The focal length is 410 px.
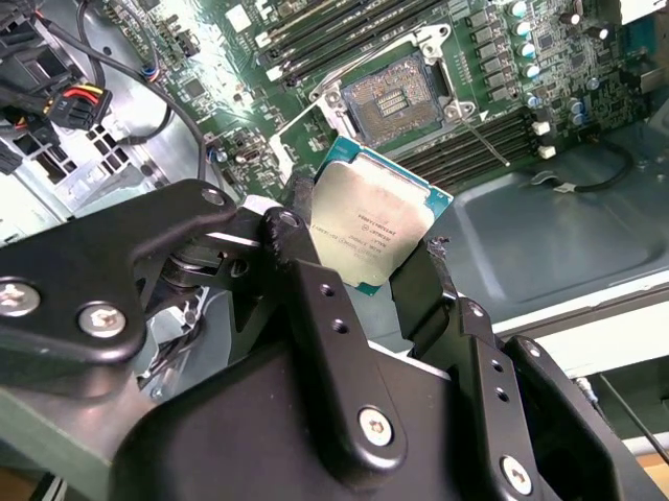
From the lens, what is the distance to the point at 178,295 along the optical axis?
0.325 ft

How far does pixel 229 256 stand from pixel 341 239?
0.173 ft

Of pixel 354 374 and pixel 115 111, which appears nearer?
pixel 354 374

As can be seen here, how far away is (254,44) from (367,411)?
27.3 centimetres

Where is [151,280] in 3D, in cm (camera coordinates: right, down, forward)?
(-4.0, 0.7, 9.0)

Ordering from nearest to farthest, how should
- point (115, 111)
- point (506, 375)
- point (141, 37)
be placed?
point (506, 375) < point (141, 37) < point (115, 111)

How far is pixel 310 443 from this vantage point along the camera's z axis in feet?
0.205

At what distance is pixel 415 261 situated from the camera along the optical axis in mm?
147

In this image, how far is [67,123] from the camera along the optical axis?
22.1 cm

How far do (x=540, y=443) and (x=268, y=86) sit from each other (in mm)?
269

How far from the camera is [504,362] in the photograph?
97 millimetres

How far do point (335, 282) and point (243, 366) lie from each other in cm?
2.9

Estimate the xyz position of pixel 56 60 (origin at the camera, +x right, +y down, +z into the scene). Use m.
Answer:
(-0.161, -0.110, 0.239)

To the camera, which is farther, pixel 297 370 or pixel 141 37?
pixel 141 37

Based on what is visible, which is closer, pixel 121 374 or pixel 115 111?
pixel 121 374

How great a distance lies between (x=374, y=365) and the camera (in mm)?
73

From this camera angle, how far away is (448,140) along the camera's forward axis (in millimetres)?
308

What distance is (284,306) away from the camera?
0.087 meters

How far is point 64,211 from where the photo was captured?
263 millimetres

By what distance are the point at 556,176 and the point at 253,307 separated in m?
0.270

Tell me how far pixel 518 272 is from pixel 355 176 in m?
0.159

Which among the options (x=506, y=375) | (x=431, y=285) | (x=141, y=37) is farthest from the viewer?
(x=141, y=37)

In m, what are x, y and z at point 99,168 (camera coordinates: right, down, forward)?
(-0.169, -0.058, 0.298)
